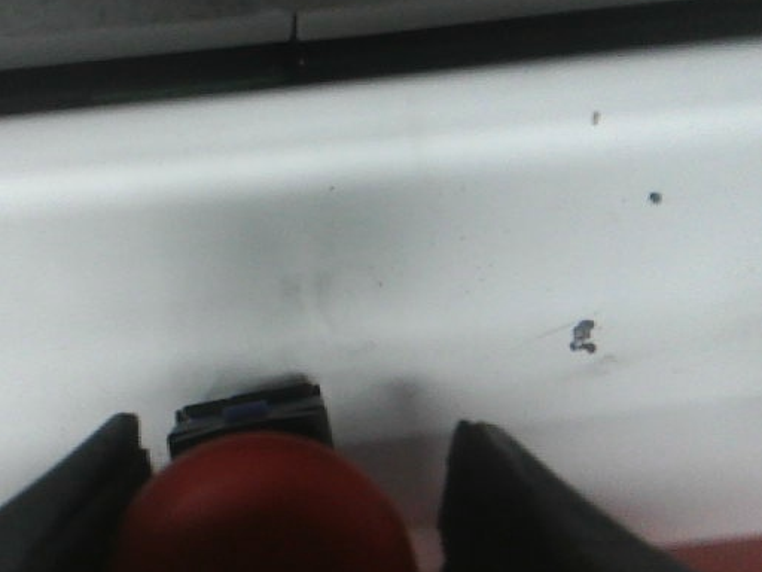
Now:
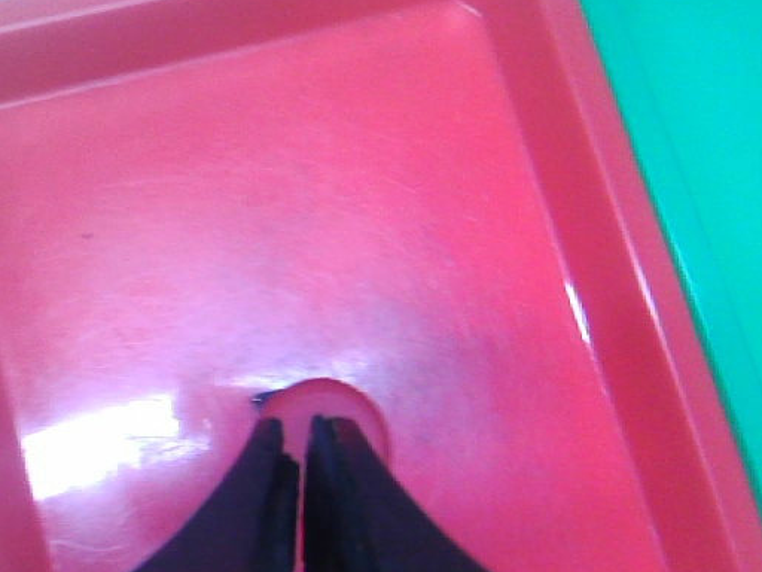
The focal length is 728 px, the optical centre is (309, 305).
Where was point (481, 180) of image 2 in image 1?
out of view
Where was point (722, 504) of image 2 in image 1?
out of view
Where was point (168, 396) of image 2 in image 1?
out of view
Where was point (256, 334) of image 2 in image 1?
out of view
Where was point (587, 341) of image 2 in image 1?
out of view
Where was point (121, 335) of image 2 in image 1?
out of view
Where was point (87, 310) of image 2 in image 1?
out of view
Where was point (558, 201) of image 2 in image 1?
out of view
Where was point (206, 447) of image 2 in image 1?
out of view
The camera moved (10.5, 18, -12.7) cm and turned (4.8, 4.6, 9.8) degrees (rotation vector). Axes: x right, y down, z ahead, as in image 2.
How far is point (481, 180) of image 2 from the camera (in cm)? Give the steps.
Same point in image 1: out of view, so can't triangulate
Estimated depth ≈ 28.6 cm
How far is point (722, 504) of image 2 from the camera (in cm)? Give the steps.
Same point in image 1: out of view, so can't triangulate
Estimated depth ≈ 24.8 cm
